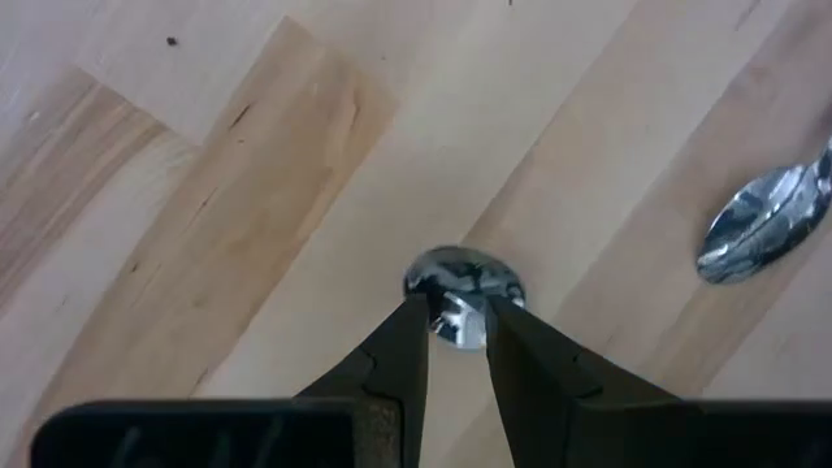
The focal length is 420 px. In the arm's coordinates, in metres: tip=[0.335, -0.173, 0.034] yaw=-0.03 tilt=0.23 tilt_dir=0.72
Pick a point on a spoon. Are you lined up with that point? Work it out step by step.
Spoon: pixel (455, 289)
Spot straight below the gripper: (434, 278)
Error right in the picture ≈ 0.007 m
Error up in the picture ≈ -0.004 m
Picture right, in the arm's axes = (cos(yaw), sin(yaw)) = (cos(-0.03), sin(-0.03)) = (1.000, -0.030)
Picture up, in the arm's axes = (-sin(yaw), cos(yaw)) = (0.030, 1.000)
Move = error right · picture right + error up · picture up = 0.007 · (1.000, -0.030) + (-0.004) · (0.030, 1.000) = (0.007, -0.004) m
New position = tip + move = (0.335, -0.173) + (0.007, -0.004) = (0.342, -0.177) m
Length of the move = √(0.007² + (-0.004)²) = 0.008 m
Lined up (within 0.02 m)? 0.008 < 0.02, so yes
